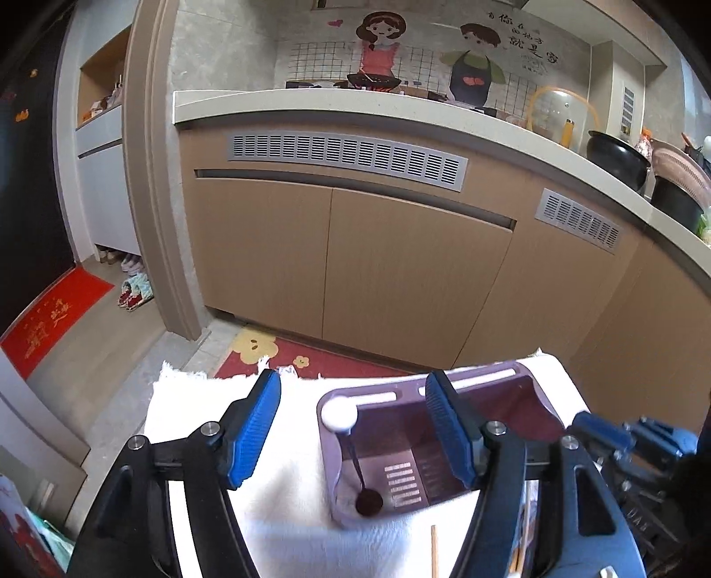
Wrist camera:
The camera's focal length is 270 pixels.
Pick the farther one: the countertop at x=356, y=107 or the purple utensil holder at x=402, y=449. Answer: Farther: the countertop
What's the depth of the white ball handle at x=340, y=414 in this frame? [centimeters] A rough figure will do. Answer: The camera is 15 centimeters from the white ball handle at x=340, y=414.
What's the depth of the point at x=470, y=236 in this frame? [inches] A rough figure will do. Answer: It's roughly 23 inches from the lens.
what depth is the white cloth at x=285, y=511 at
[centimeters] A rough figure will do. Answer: It's 18 centimeters away.
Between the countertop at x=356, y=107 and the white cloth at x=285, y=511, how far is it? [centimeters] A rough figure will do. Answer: Somewhere around 65 centimeters.
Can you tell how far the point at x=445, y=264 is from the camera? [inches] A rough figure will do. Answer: It's roughly 26 inches from the lens.
